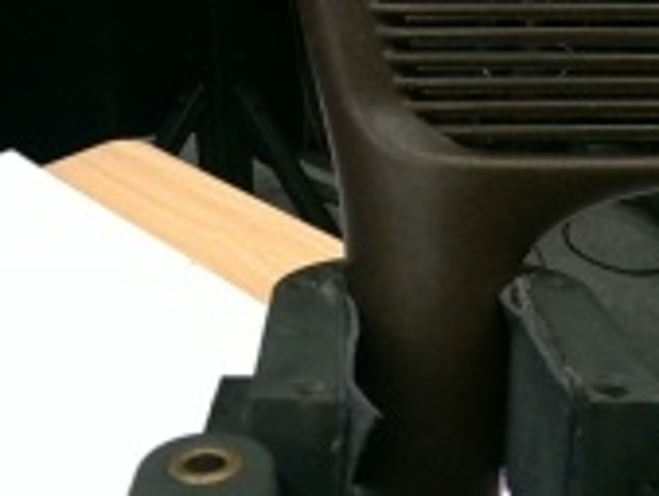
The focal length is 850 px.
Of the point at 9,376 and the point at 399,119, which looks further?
the point at 9,376

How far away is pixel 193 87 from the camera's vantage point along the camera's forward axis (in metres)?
1.547

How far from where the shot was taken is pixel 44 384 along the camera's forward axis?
16.04 inches

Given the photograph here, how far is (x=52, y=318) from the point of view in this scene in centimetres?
45.2

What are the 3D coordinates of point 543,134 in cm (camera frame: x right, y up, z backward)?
(2.0, 1.1, -8.0)

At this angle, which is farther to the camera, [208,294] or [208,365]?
[208,294]

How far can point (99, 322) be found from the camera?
0.448 metres

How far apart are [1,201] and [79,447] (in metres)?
0.235

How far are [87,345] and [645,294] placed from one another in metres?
1.355

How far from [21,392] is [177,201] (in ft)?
0.704

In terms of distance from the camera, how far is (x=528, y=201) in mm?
80

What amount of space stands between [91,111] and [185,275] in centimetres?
92.4

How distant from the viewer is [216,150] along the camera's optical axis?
5.280 feet

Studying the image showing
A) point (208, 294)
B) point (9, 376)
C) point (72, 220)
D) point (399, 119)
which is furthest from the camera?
point (72, 220)

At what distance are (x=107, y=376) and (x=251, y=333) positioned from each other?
2.97 inches

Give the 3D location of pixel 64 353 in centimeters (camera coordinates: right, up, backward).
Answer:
(-13.3, -5.3, -42.8)

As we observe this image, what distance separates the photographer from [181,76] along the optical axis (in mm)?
1527

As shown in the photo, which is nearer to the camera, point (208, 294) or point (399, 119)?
point (399, 119)

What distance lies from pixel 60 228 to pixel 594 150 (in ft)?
1.588

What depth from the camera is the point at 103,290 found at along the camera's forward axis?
473 mm

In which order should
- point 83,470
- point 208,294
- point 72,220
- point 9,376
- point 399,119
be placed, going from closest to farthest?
point 399,119, point 83,470, point 9,376, point 208,294, point 72,220

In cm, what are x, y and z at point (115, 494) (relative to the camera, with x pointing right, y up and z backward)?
(-8.9, -10.2, -35.0)

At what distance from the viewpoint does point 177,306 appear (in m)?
0.462
